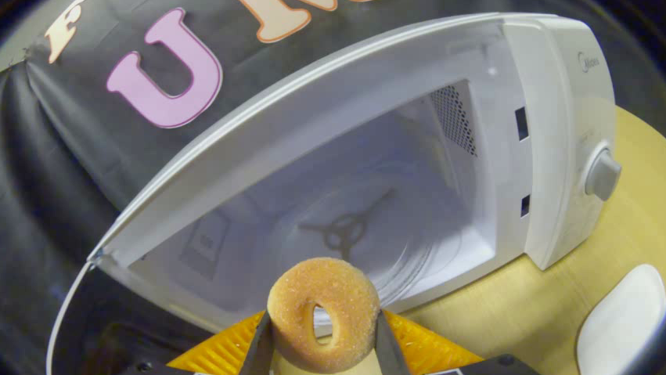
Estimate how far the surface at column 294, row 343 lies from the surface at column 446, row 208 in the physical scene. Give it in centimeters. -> Roughly 22.7 centimetres.
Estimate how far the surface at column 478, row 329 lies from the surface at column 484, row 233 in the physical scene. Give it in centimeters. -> Roughly 10.9 centimetres.
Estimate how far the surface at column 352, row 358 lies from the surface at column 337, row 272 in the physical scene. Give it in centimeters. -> Roughly 5.5 centimetres.
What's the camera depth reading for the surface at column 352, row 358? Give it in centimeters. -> Roughly 10.1 centimetres.
